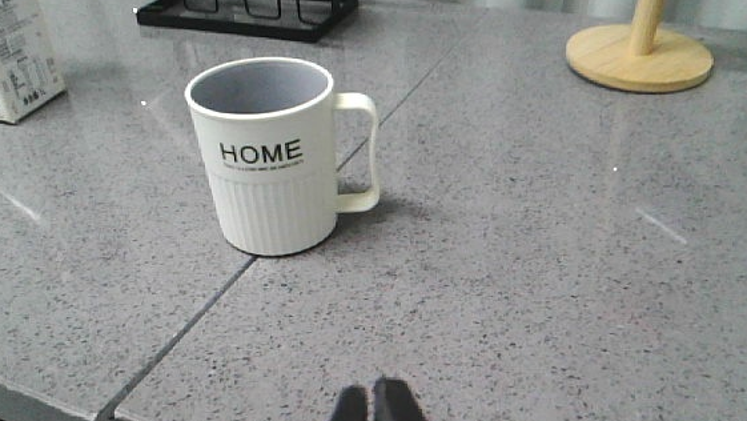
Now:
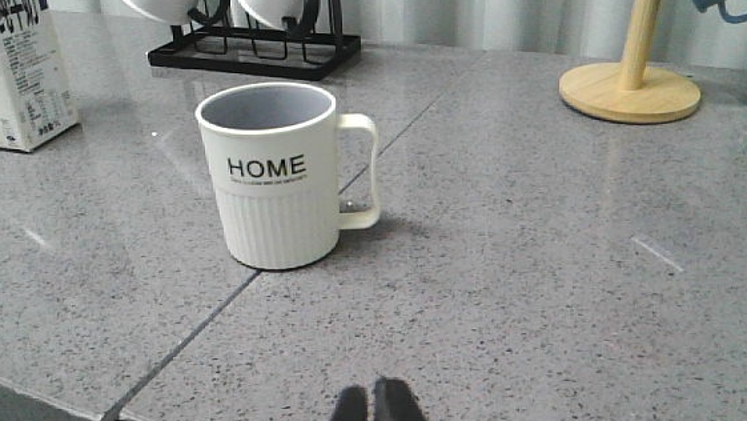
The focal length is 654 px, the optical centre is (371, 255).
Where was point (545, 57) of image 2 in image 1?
[551, 17]
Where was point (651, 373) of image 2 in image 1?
[658, 370]
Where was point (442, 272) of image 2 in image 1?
[444, 258]
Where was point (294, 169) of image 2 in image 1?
[290, 155]
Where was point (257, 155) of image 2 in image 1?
[251, 140]
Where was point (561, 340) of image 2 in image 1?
[565, 333]
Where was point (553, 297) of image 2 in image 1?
[558, 287]
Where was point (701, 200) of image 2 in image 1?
[711, 178]
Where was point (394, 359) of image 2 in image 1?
[395, 353]
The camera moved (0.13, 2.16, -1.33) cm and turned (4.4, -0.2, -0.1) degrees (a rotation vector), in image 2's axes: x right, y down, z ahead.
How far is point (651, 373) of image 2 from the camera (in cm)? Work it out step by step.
Match in image 1: (658, 370)
Lens distortion: small
With the camera's turn undone = (658, 370) rotated by (-4.4, 0.2, 0.1) degrees = (665, 423)
Disparity in y = 423 - 373 = 50 px
Pixels from centre = 423 - 255 = 168 px
Depth = (focal length * move down - pixels from centre * move ahead) / disparity = (654 * 2.16 - 168 * (-1.33)) / 50 = (1412.64 - (-223.44)) / 50 = 1636.08 / 50 = 32.7 cm
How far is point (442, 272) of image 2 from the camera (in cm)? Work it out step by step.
Match in image 1: (444, 258)
Lens distortion: small
With the camera's turn undone = (444, 258) rotated by (-4.4, 0.2, 0.1) degrees = (447, 308)
Disparity in y = 308 - 272 = 36 px
Pixels from centre = 308 - 255 = 53 px
Depth = (focal length * move down - pixels from centre * move ahead) / disparity = (654 * 2.16 - 53 * (-1.33)) / 36 = (1412.64 - (-70.49)) / 36 = 1483.13 / 36 = 41.2 cm
